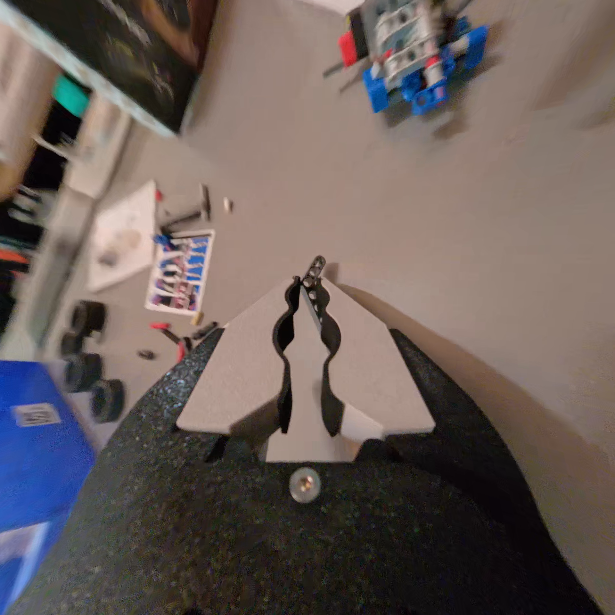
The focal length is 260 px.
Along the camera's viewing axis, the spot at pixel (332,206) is 175 mm out.
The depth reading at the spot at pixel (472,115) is 138 mm.
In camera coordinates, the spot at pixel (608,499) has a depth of 95 mm.
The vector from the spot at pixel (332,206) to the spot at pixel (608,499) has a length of 186 mm.
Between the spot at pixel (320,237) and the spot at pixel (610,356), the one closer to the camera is the spot at pixel (610,356).
